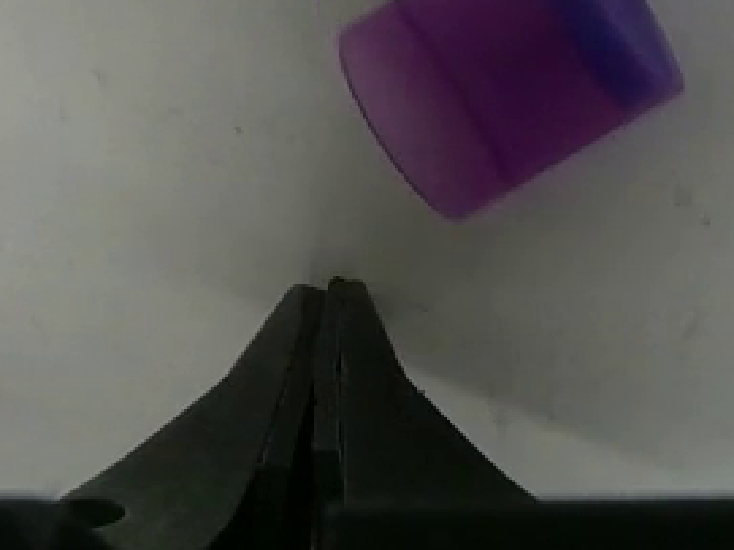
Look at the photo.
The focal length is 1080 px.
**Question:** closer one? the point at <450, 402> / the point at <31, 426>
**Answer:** The point at <450, 402>.

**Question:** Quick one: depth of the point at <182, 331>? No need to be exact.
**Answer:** 17 cm.

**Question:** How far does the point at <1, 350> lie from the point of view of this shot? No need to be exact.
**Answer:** 19 cm.

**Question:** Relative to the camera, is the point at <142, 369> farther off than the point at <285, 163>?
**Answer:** Yes.

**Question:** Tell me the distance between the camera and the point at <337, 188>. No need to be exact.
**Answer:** 15 cm.

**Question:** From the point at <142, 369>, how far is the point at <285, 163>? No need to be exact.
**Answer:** 5 cm.

